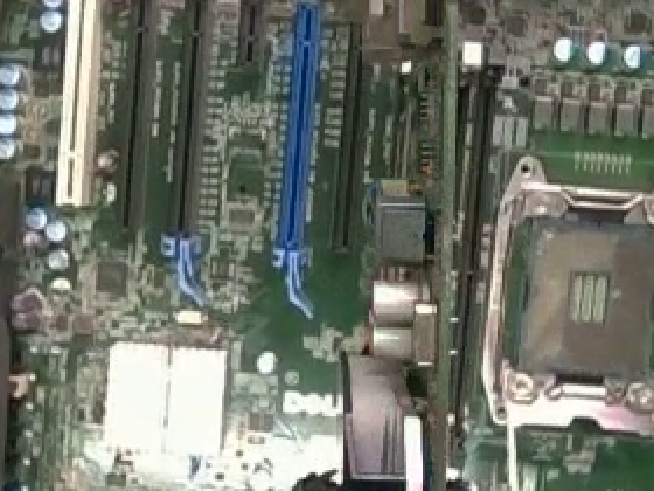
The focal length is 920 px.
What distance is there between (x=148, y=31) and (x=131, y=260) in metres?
0.086

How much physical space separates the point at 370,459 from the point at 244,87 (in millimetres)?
235

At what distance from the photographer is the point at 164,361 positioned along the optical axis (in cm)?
35.2

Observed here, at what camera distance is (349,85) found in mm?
339

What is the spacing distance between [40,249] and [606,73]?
0.734 feet

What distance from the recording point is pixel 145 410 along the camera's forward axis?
13.89 inches

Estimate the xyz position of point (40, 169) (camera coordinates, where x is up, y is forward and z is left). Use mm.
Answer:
(29, 347, 108)

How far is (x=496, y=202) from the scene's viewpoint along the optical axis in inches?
13.75

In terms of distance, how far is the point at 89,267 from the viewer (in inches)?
13.89

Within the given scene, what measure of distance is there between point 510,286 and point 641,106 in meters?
0.084

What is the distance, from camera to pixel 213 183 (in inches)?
13.77

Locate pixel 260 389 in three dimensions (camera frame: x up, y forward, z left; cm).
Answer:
(-5.5, 35.7, 2.6)

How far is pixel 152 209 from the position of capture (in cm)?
35.0

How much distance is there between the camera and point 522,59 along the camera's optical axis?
34.5 cm

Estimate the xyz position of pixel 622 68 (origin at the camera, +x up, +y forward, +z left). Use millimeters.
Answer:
(66, 341, -111)

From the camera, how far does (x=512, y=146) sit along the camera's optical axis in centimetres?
34.7

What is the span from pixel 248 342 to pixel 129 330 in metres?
0.046

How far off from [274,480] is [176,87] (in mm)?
156
